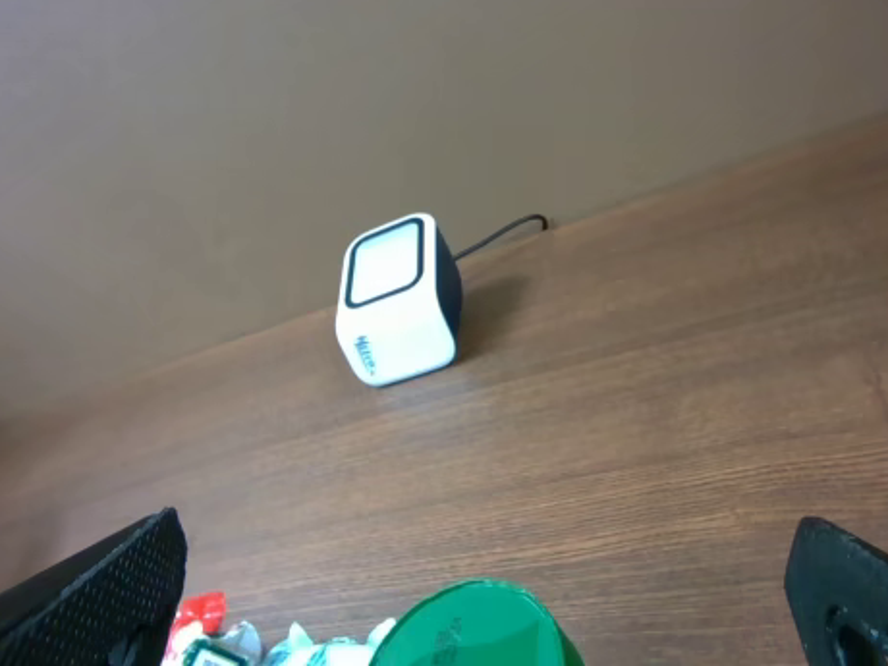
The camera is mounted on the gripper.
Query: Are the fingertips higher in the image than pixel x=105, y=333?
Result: No.
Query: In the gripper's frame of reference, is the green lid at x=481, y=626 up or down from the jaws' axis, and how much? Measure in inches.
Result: It's 3.6 in down in the gripper's frame.
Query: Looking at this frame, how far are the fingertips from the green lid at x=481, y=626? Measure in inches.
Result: I'd put it at 4.3 in.
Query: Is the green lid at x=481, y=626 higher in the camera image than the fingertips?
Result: No.
